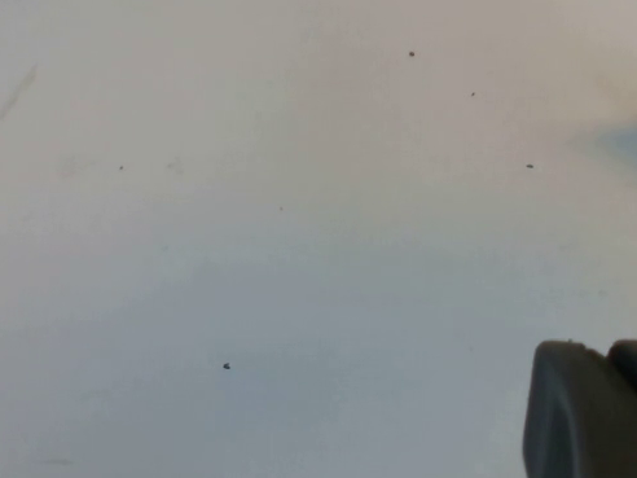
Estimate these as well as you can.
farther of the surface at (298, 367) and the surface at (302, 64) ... surface at (302, 64)
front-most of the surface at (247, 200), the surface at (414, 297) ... surface at (414, 297)
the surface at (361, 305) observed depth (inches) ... 12.3
